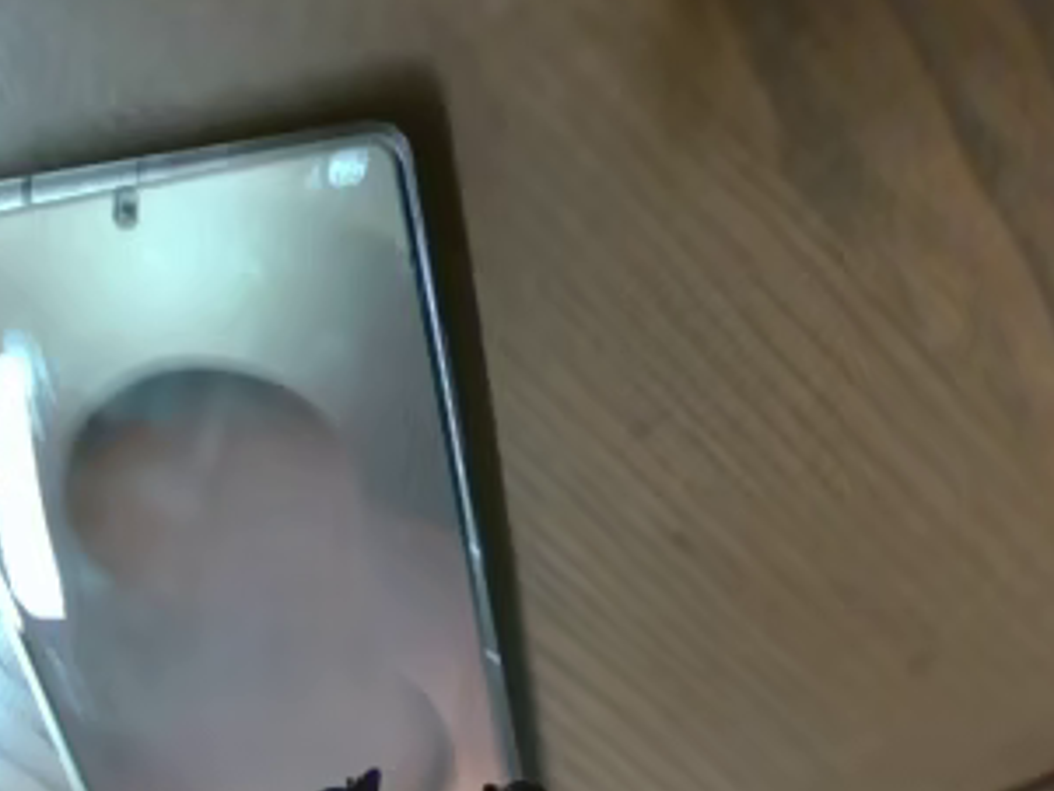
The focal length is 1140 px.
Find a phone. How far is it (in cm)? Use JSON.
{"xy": [166, 316], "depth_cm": 16.1}
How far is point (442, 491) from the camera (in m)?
0.18
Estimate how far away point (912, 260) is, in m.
0.17
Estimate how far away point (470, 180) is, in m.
0.16
